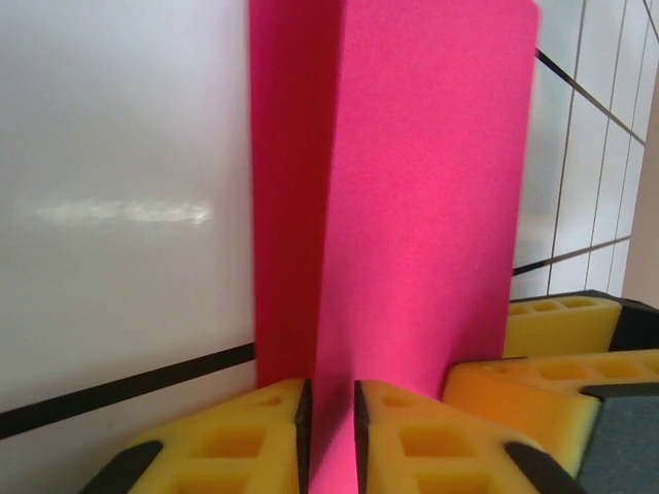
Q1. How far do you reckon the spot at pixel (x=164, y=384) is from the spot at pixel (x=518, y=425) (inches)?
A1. 3.3 in

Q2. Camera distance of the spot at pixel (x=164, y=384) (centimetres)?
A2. 7.4 cm

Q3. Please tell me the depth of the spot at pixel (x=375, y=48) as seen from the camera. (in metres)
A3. 0.081 m

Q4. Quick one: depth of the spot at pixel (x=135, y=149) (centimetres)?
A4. 6.5 cm

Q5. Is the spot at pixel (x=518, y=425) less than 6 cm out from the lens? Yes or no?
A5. no

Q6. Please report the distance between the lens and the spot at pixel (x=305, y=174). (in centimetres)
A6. 8.0 cm

